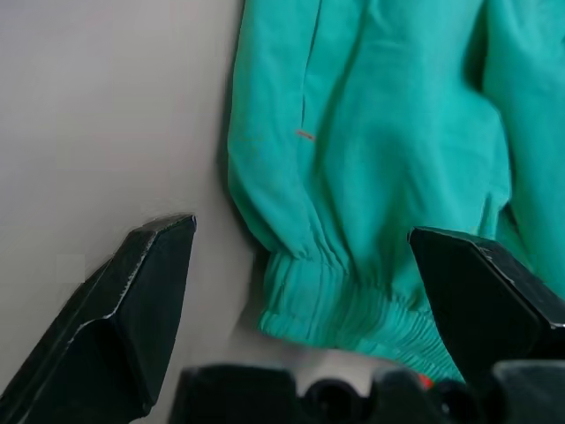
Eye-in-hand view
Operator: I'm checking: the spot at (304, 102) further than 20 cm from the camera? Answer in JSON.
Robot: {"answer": false}
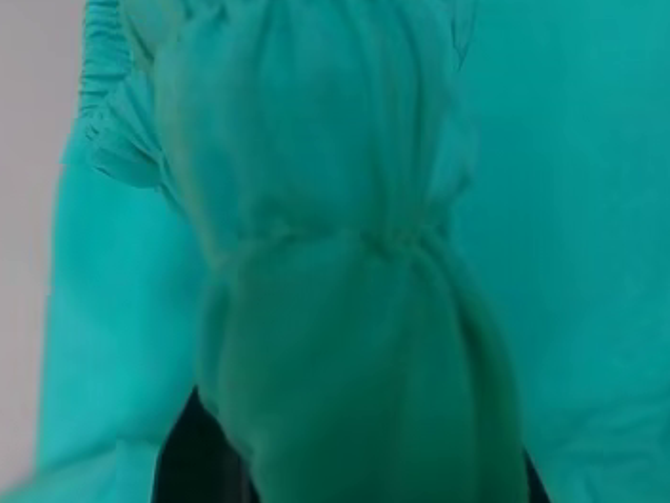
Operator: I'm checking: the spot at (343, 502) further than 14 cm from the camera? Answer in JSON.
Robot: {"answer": false}
